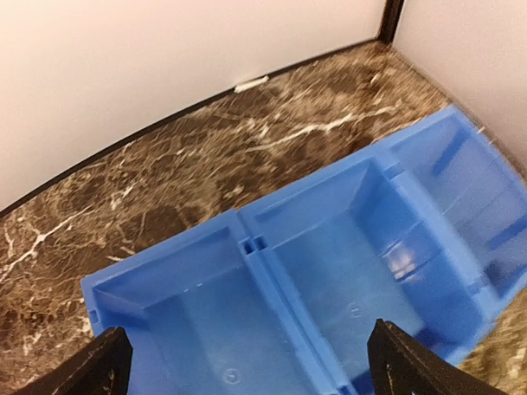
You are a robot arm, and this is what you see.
- How far forward until the jaws are level with the blue three-compartment bin at (202,307) (mm)?
- 168 millimetres.
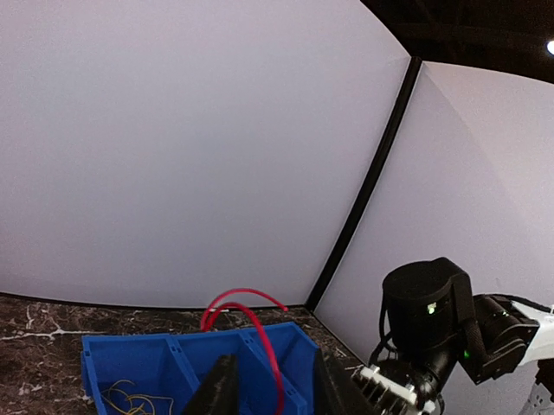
- How far forward until the jaws are level with the blue bin at (144,360) (mm)?
- 224 millimetres.
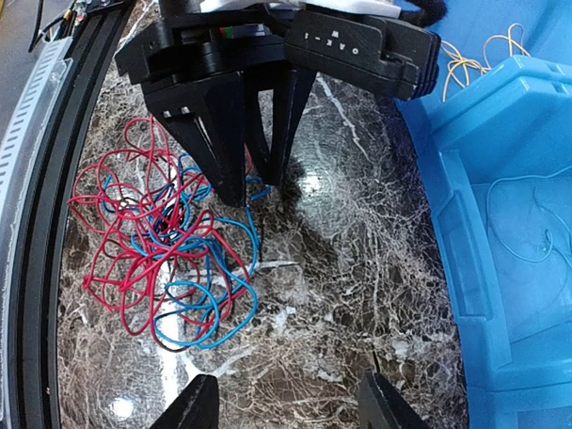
- How far forward until the jaws are level with the blue bin at (506,150) (mm)?
- 121 millimetres.
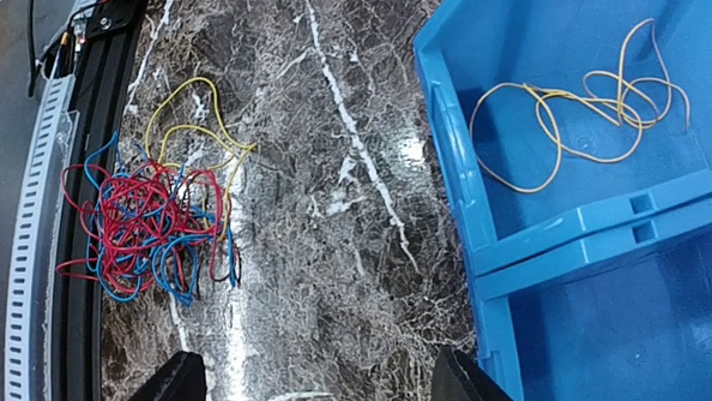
- How far forward until the jaws are level with the blue bin at (545,21) (mm)?
- 179 millimetres.
